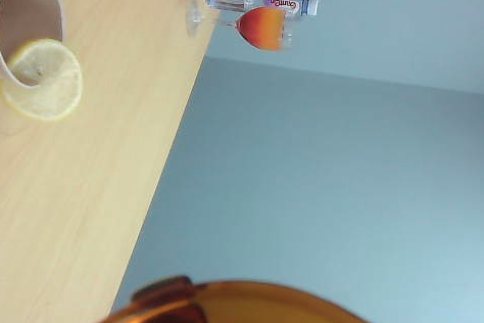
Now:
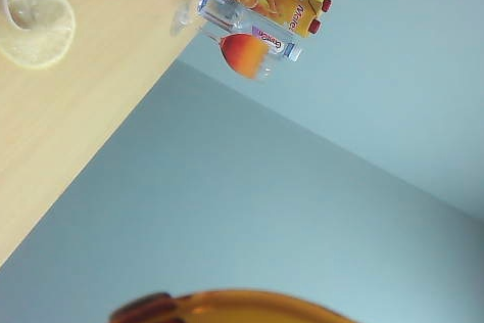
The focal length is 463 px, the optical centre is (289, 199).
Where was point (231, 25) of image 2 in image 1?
[242, 4]
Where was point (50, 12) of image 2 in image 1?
[52, 62]
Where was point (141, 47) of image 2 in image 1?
[165, 60]
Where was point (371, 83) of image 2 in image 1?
[407, 6]
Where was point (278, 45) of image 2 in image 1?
[293, 6]
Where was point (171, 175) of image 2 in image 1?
[241, 168]
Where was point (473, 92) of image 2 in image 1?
out of view
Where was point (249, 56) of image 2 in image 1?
[268, 28]
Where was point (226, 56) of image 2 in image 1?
[246, 37]
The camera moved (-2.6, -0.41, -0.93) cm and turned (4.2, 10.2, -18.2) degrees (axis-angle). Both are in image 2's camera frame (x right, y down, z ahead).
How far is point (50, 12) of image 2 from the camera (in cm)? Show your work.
Same point in image 1: (52, 62)
Lens distortion: small
Corrected for the turn = (52, 62) rotated by (-4.2, -10.2, 18.2) degrees = (3, 0)
Parallax in x = 3 − 50 = -47 px
Pixels from centre = 3 − 289 = -286 px
Depth = (focal length × move right − pixels from centre × move ahead) ÷ parallax = (463 × (-2.6) − (-286) × (-0.93)) ÷ (-47) = (-1203.8 − 265.98) ÷ (-47) = -1469.78 ÷ (-47) = 31.3 cm
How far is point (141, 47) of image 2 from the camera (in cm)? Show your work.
Same point in image 1: (165, 60)
Lens distortion: small
Corrected for the turn = (165, 60) rotated by (-4.2, -10.2, 18.2) degrees = (124, 43)
Parallax in x = 124 − 141 = -17 px
Pixels from centre = 124 − 289 = -165 px
Depth = (focal length × move right − pixels from centre × move ahead) ÷ parallax = (463 × (-2.6) − (-165) × (-0.93)) ÷ (-17) = (-1203.8 − 153.45) ÷ (-17) = -1357.25 ÷ (-17) = 79.8 cm
